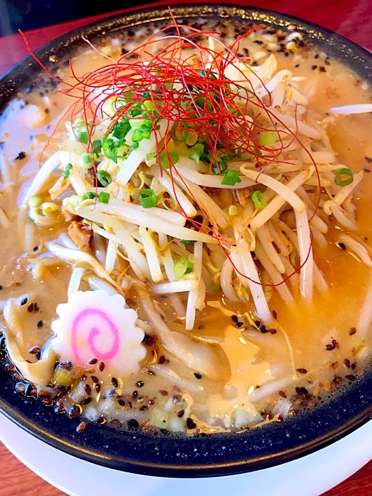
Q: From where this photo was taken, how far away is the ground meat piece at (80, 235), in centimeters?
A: ~28.4 centimeters
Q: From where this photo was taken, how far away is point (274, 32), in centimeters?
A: ~36.1 centimeters
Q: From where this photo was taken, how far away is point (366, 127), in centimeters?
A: ~32.4 centimeters
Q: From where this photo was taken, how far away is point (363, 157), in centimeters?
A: ~31.3 centimeters
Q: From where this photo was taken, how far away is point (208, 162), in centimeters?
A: ~26.5 centimeters
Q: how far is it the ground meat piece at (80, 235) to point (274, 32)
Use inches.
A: ~7.4 inches
